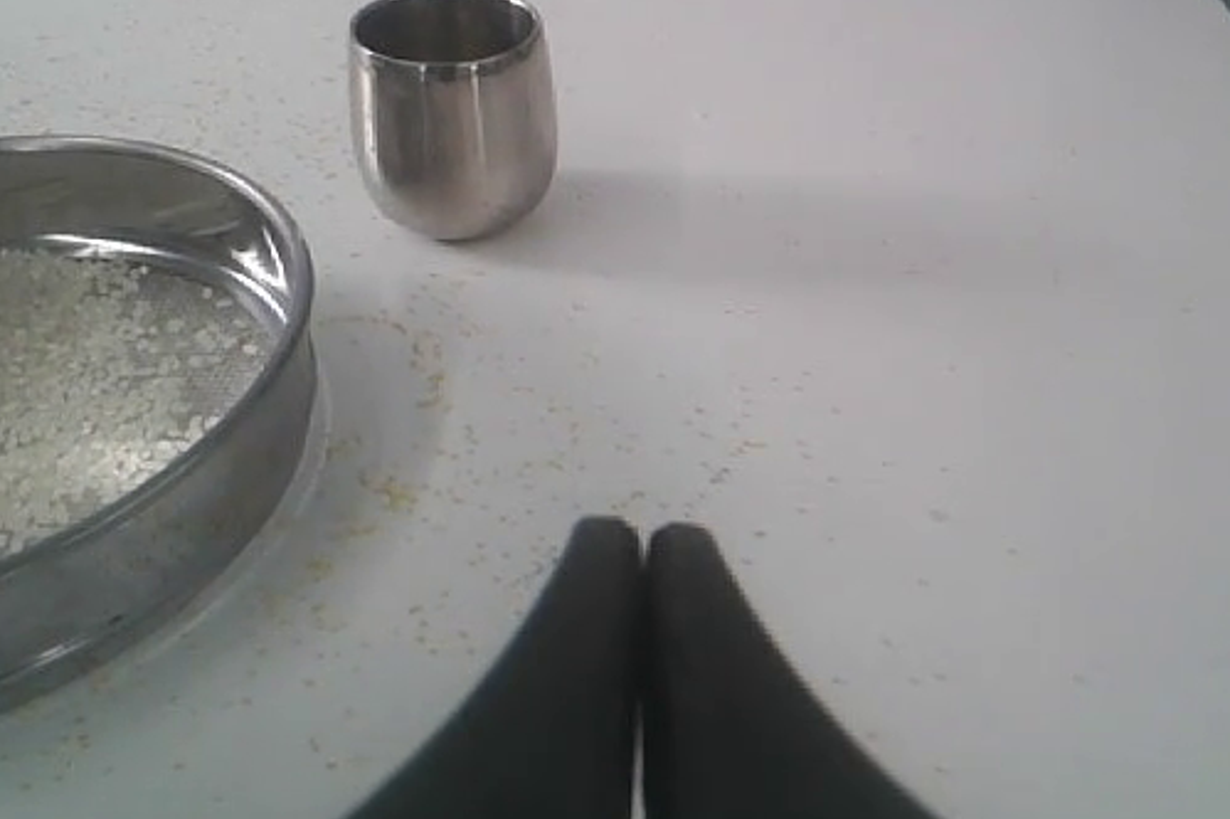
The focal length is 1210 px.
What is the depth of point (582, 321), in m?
0.411
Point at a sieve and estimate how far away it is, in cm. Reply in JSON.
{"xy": [144, 376], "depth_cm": 38.7}
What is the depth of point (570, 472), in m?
0.354
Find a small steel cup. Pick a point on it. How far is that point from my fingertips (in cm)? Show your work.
Where the fingertips would meet: pixel (637, 608), depth ≈ 12.0 cm
Small steel cup: pixel (452, 72), depth ≈ 40.1 cm
Forward = object depth - fingertip depth = 40.1 - 12.0 = 28.1 cm
Right of the fingertips ≈ -6.2 cm
Down from the fingertips ≈ -10.2 cm
Total distance = √(forward² + right² + down²) = √(28.1² + (-6.2)² + (-10.2)²) = 30.5 cm
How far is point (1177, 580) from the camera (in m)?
0.322
